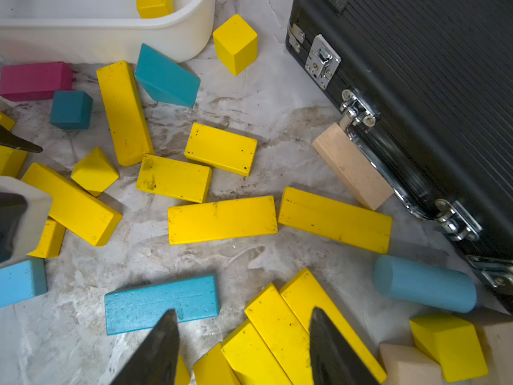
Q: Of the yellow bar @ (241, 218) or the small teal cube @ (70, 113), which would a right-moving sweep hit last?
A: The yellow bar
Q: In a mirrored, selfie-style preview of this shot, which way from the yellow bar @ (241, 218) is the small teal cube @ (70, 113): left or right?
A: Right
